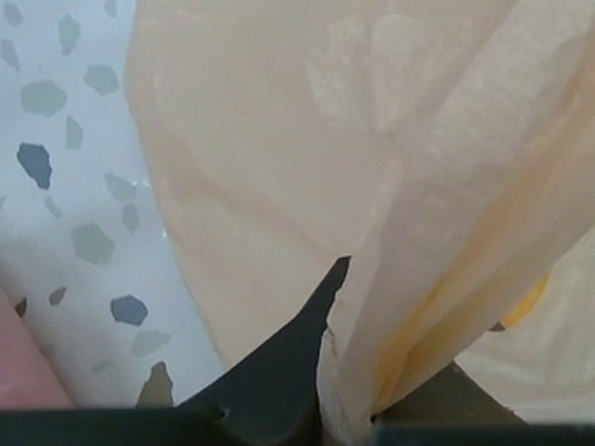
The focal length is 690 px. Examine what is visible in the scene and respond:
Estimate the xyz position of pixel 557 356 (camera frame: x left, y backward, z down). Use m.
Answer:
(-0.098, -0.253, 0.051)

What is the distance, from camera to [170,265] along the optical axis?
292 mm

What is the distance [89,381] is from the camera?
298mm

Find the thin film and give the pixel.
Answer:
[348, 429]

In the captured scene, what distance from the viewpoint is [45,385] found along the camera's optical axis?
269mm

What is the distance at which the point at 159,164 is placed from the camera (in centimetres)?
27.4

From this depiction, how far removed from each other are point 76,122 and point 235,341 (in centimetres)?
11.7

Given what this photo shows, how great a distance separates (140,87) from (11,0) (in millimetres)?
82

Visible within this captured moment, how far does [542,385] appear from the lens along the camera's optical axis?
0.252 metres

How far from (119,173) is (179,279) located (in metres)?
0.050

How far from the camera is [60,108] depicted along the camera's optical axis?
301 millimetres

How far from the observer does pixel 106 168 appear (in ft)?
0.974

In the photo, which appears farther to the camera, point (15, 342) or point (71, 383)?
point (71, 383)

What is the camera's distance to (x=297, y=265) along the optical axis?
0.783ft

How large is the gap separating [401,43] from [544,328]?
0.391 feet

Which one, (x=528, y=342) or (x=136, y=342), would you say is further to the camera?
(x=136, y=342)

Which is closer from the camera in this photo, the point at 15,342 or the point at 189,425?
the point at 189,425

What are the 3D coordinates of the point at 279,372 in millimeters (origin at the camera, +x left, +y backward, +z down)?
(2, -83, 17)
